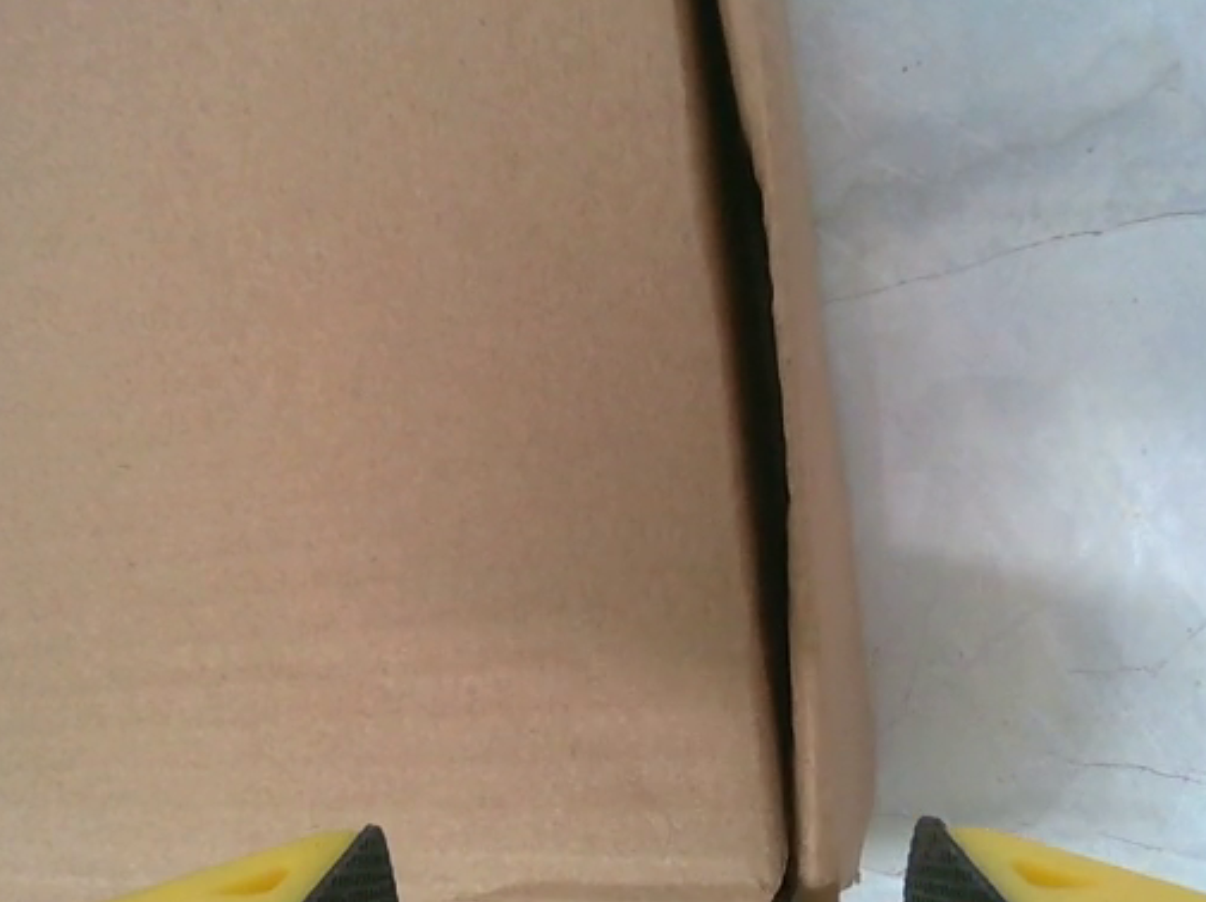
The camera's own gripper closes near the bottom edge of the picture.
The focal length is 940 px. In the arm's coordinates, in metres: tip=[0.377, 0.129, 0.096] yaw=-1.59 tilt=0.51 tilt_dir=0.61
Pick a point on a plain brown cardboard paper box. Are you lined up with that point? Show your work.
Plain brown cardboard paper box: pixel (318, 456)
Going straight down, the gripper lands at: (775, 708)
Gap right in the image ~ -0.095 m
Gap up in the image ~ 0.044 m
Image right, in the arm's axes = (cos(yaw), sin(yaw)) = (cos(-1.59), sin(-1.59)) = (-0.019, -1.000)
Image up, in the arm's axes = (-sin(yaw), cos(yaw)) = (1.000, -0.019)
Move = gap right * image right + gap up * image up = -0.095 * (-0.019, -1.000) + 0.044 * (1.000, -0.019) = (0.046, 0.094) m
Target = tip + move = (0.377, 0.129) + (0.046, 0.094) = (0.423, 0.223) m
Length of the move = sqrt(0.046**2 + 0.094**2) = 0.105 m
Lined up (within 0.02 m)? 0.105 >= 0.02, so no
